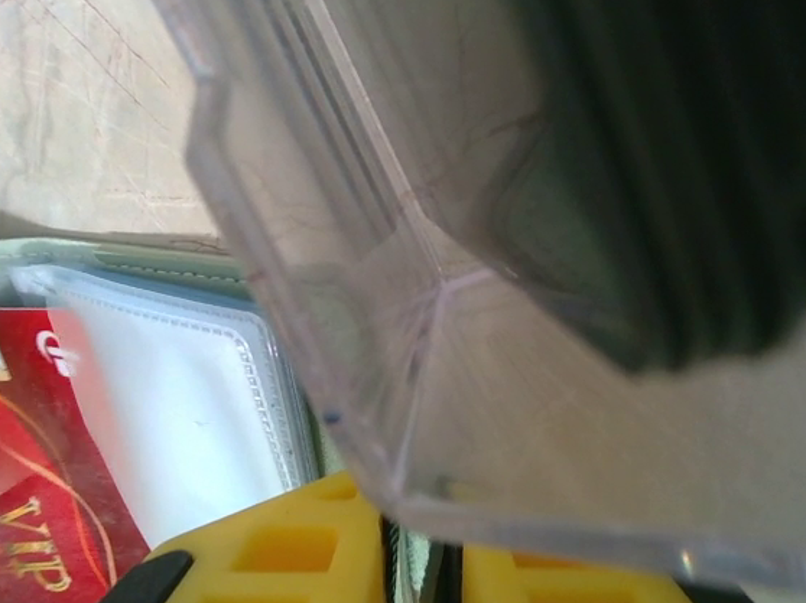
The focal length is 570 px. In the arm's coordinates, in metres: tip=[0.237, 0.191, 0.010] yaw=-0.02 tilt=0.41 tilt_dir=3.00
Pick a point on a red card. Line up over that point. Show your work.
Red card: at (52, 535)
Spot straight below the gripper: (419, 488)
Error right in the image ≈ -0.087 m
Error up in the image ≈ -0.037 m
Image right, in the arm's axes = (cos(yaw), sin(yaw)) = (cos(-0.02), sin(-0.02)) = (1.000, -0.020)
Image up, in the arm's axes = (-sin(yaw), cos(yaw)) = (0.020, 1.000)
Move = error right × image right + error up × image up = -0.087 × (1.000, -0.020) + (-0.037) × (0.020, 1.000) = (-0.088, -0.035) m
Target = tip + move = (0.237, 0.191) + (-0.088, -0.035) = (0.149, 0.156) m
Distance to move = √((-0.088)² + (-0.035)²) = 0.095 m
Lined up to begin with (within 0.02 m)? 0.095 ≥ 0.02, so no
